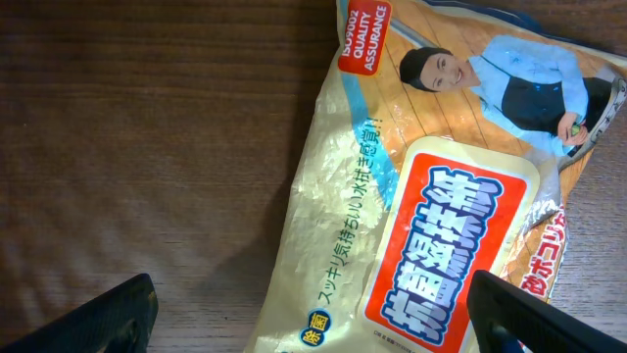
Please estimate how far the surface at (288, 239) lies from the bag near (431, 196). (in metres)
0.074 metres
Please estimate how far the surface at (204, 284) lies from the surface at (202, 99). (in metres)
0.109 metres
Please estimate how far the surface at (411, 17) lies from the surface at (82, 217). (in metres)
0.199 metres
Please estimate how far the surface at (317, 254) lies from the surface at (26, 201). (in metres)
0.168 metres
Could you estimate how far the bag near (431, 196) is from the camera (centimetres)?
13.5 centimetres
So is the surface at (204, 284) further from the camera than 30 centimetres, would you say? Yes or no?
No
